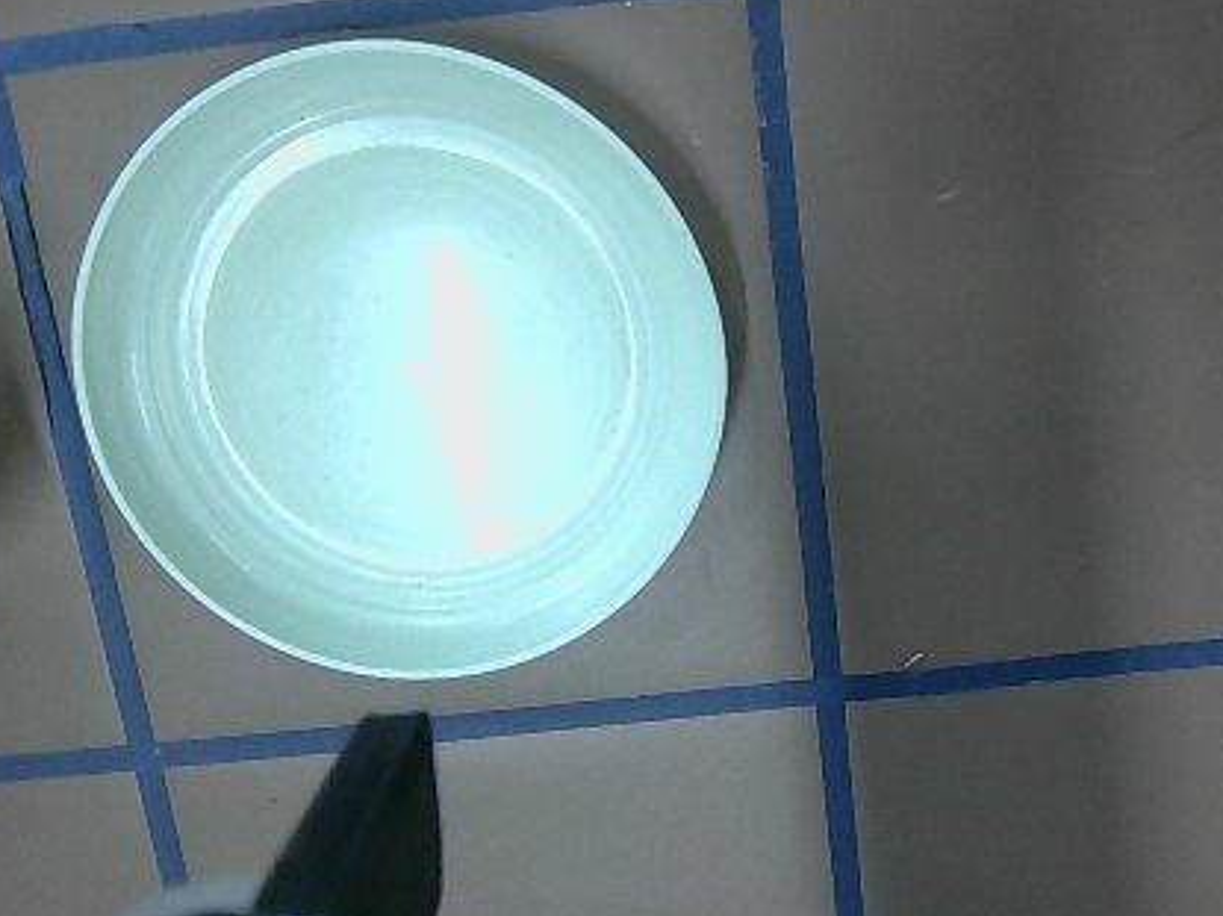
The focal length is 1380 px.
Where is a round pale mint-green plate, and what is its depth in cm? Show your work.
Pixel: (402, 343)
Edge pixels: (75, 359), (723, 359)
Apparent size = 723 - 75 = 648 px
Real size ~ 19.8 cm
Depth = focal length * real size / apparent size = 1380 * 19.8 / 648 = 42.2 cm
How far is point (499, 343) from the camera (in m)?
0.434
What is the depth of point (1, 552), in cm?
46.1
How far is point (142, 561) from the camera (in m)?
0.461
